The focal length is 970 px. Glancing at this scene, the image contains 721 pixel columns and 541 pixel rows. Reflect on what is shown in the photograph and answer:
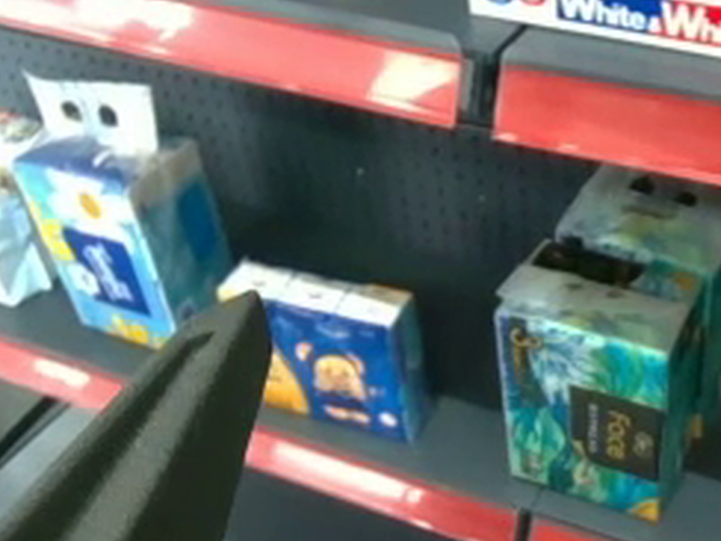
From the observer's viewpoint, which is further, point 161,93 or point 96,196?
point 161,93

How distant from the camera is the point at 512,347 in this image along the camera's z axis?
0.683m

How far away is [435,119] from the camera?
1.806 feet

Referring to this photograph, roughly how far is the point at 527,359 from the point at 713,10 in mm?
283

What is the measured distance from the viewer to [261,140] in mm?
997

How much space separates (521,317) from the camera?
66.5cm

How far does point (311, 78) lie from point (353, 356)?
0.862ft

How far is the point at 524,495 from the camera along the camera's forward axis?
2.477 ft

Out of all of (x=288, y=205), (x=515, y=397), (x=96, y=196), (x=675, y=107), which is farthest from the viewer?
(x=288, y=205)

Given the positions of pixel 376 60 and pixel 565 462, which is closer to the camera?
pixel 376 60

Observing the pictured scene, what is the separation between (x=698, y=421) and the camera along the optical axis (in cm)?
74.3

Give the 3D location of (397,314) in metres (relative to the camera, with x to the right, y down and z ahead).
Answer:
(0.029, 0.035, 0.751)

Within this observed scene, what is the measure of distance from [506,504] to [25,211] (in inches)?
20.74

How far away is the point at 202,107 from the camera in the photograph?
1015mm

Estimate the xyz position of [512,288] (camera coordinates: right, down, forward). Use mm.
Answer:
(105, 12, 670)

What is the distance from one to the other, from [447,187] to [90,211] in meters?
0.298

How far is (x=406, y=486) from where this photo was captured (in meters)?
0.785

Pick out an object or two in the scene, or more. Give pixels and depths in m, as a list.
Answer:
- teal carton (627, 350): 0.631 m
